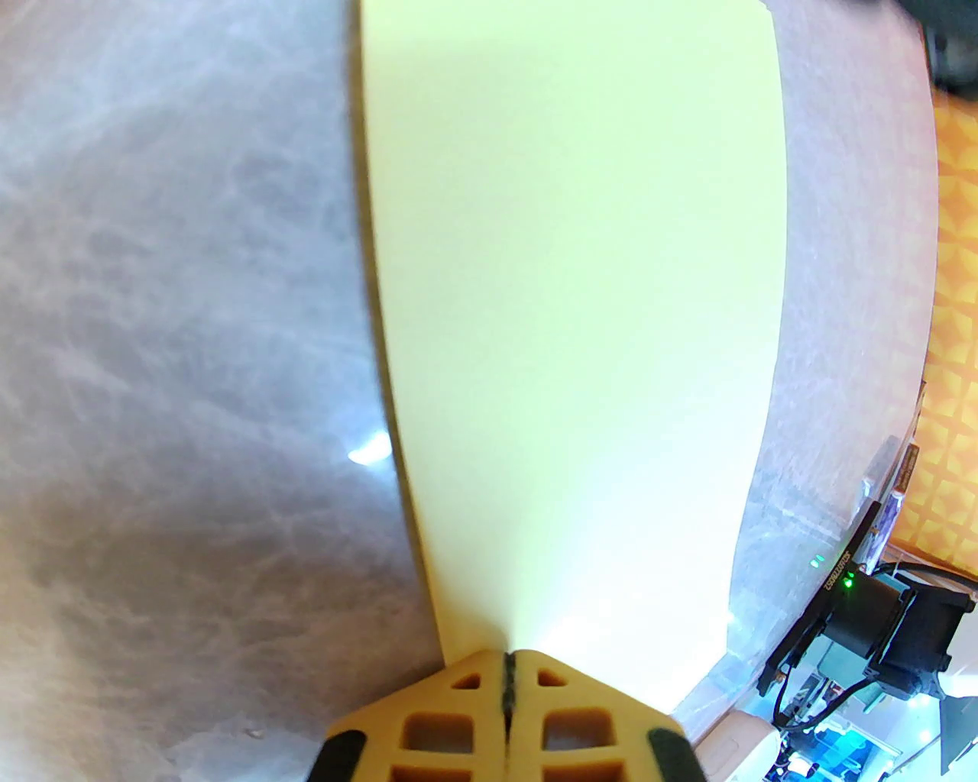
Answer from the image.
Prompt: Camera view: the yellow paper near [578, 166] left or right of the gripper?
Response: Right

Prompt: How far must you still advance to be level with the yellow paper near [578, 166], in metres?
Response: 0.010 m

